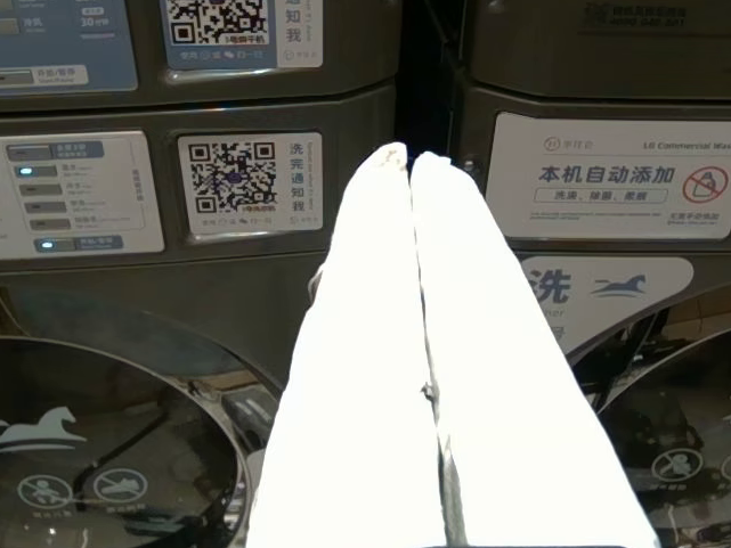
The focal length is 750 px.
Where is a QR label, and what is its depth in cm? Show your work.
Position in the image: (251, 173)
Endpoints: (185, 187), (322, 181)
Span in the image = √((322 − 185)² + (187 − 181)²) = 137 px
Real span ≈ 10.0 cm
Distance from the camera = focal length × real span / span in the image = 750 × 10.0 / 137 = 54.7 cm
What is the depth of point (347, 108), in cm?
52.7
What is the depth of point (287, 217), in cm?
57.6
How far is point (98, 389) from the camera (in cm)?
69.1
